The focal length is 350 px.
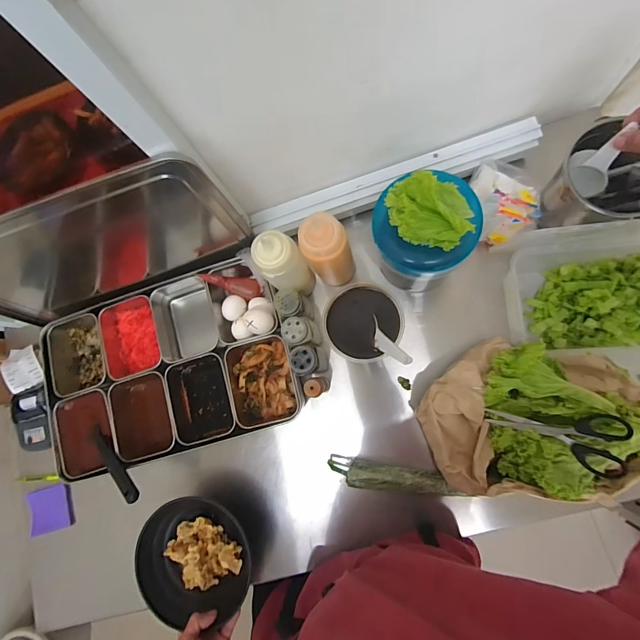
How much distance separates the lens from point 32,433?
63.3 cm

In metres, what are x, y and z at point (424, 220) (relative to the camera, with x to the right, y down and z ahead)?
(0.123, -0.116, 0.409)

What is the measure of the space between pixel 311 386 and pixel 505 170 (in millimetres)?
451

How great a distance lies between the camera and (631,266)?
0.500 metres

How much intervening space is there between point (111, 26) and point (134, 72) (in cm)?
3.8

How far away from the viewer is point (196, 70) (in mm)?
373

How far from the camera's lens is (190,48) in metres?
0.355

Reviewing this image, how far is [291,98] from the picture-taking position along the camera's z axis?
1.520 feet

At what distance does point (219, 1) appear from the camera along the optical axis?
13.52 inches

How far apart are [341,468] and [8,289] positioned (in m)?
0.710

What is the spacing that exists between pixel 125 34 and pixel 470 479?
58.9 cm

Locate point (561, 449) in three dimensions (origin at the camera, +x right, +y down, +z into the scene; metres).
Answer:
(0.289, 0.155, 0.417)

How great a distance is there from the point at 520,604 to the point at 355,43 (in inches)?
23.17

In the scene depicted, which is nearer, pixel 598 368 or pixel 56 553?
pixel 598 368

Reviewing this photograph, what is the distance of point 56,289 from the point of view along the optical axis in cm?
69.0

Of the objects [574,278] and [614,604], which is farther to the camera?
[574,278]

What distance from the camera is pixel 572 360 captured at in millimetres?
497

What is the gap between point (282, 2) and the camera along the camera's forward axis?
1.237 ft

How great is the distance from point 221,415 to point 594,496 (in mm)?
531

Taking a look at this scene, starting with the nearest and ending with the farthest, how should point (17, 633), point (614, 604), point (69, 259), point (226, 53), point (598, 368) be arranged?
1. point (614, 604)
2. point (226, 53)
3. point (598, 368)
4. point (69, 259)
5. point (17, 633)

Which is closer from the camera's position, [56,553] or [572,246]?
[572,246]

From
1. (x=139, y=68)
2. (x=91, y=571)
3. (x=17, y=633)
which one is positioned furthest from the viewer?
(x=17, y=633)

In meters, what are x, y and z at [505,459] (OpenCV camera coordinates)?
(0.241, 0.181, 0.453)
